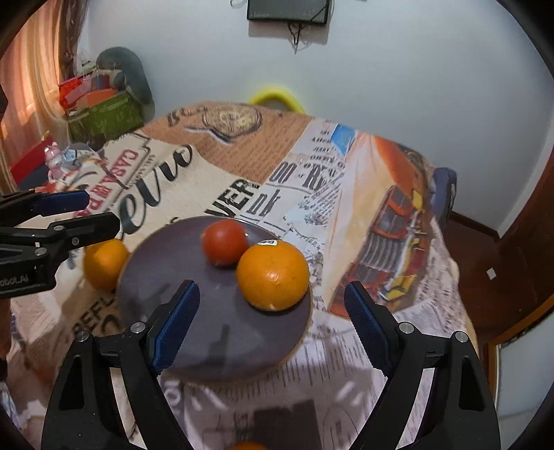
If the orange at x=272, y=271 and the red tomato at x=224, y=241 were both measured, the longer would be the orange.
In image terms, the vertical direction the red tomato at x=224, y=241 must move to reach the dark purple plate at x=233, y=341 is down.
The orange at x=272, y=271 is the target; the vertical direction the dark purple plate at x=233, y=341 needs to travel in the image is up.
